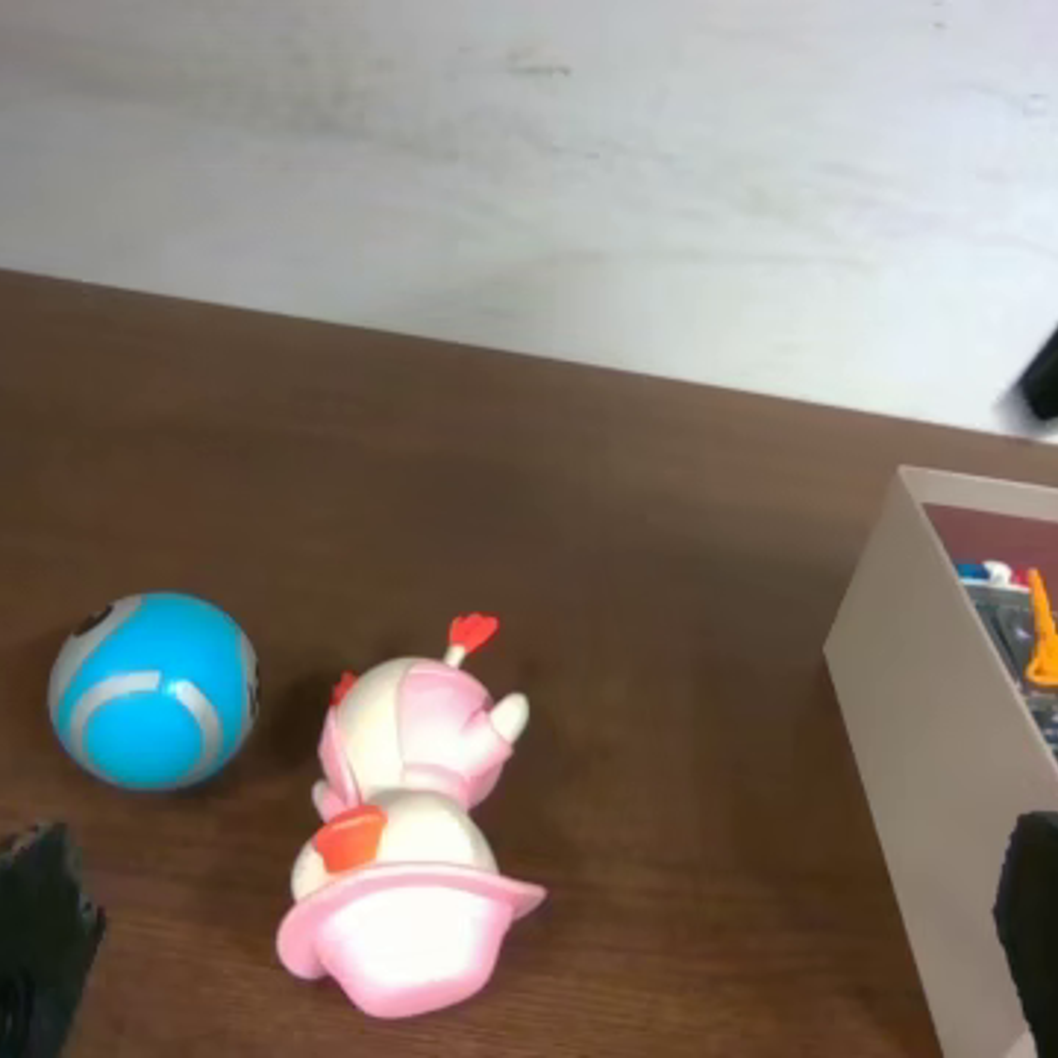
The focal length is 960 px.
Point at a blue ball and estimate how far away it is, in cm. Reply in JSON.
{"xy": [157, 662], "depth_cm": 26.6}
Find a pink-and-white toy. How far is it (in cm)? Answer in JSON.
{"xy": [407, 909], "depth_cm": 22.7}
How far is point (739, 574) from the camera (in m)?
0.450
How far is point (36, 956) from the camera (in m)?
0.086
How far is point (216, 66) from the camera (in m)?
0.543
